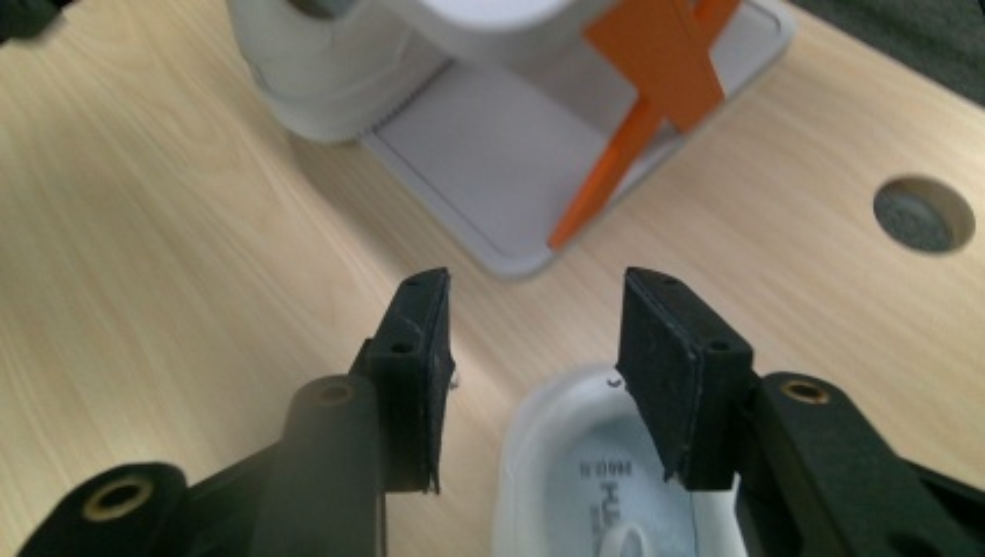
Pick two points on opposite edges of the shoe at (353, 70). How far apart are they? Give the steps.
Real size ~ 10.4 cm
Edge pixels: (252, 70), (435, 70)
Size in the image = 435 - 252 = 183 px
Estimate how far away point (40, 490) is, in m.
0.260
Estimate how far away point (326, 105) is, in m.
0.282
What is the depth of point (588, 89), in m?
0.312
